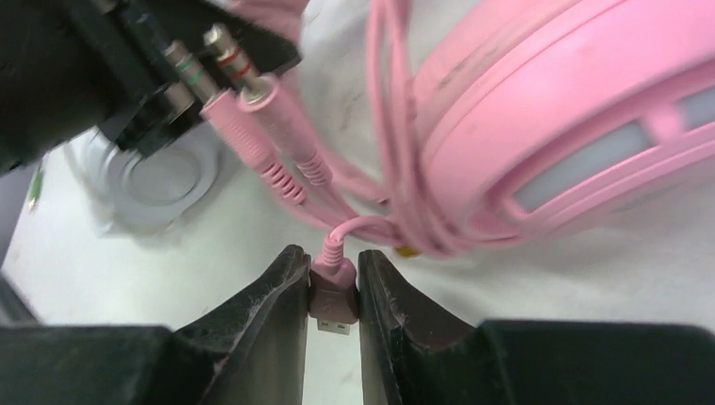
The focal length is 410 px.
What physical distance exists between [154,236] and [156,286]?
0.04 metres

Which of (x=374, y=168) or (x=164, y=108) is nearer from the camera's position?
(x=164, y=108)

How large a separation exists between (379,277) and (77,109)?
132mm

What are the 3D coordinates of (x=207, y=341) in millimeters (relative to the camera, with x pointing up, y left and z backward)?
(-22, 24, -65)

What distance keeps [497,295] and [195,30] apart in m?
0.18

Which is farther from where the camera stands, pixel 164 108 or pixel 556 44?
pixel 164 108

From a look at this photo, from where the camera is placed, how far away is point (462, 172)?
10.5 centimetres

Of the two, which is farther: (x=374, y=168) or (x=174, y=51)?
(x=374, y=168)

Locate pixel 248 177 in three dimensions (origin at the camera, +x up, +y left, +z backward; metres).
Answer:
(0.016, 0.073, -0.272)

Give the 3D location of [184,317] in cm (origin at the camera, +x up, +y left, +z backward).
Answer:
(-8.0, 12.0, -27.8)

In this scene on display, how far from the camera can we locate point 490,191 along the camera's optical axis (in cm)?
10.7

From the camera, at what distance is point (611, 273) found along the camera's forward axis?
156 millimetres

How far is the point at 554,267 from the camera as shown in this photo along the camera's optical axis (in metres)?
0.17

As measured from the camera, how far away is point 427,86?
10.7 cm

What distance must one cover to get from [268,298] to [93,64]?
121 mm

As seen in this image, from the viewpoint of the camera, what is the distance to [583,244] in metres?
0.16

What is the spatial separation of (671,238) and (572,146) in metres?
0.09

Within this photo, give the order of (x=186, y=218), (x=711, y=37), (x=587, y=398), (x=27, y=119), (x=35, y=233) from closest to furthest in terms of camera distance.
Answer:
(x=587, y=398)
(x=711, y=37)
(x=27, y=119)
(x=186, y=218)
(x=35, y=233)

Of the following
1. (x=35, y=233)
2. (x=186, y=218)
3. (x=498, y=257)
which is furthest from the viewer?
(x=35, y=233)

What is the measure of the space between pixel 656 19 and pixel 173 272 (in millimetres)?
302

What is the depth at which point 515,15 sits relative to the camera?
0.277ft

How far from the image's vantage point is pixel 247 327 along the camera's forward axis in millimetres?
74

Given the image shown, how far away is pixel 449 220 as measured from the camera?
0.13 m
